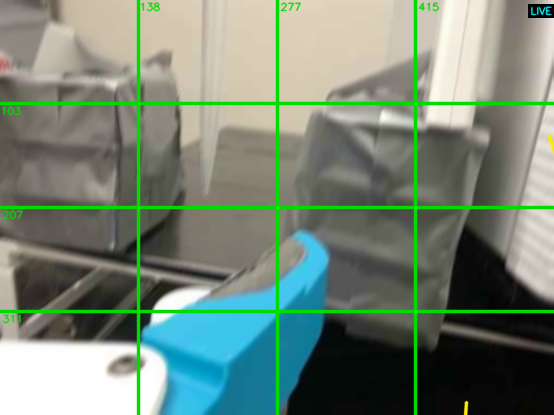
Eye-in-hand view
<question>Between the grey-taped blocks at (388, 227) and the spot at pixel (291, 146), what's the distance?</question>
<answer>45.3 centimeters.</answer>
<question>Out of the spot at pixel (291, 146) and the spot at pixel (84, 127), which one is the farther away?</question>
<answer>The spot at pixel (291, 146).</answer>
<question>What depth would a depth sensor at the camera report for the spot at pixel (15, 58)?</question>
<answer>29.4 centimeters.</answer>
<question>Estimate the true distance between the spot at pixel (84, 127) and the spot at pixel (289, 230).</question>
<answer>14.2 centimeters.</answer>
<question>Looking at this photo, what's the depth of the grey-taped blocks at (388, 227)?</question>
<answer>23.9 centimeters.</answer>
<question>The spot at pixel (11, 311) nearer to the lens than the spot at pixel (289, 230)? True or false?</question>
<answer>False.</answer>
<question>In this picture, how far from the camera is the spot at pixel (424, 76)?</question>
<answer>28.7 centimeters.</answer>
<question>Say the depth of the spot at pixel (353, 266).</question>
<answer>25.2 centimeters.</answer>
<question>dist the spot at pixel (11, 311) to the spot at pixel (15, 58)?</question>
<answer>18.3 centimeters.</answer>
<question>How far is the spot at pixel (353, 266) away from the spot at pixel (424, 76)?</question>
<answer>12.6 centimeters.</answer>
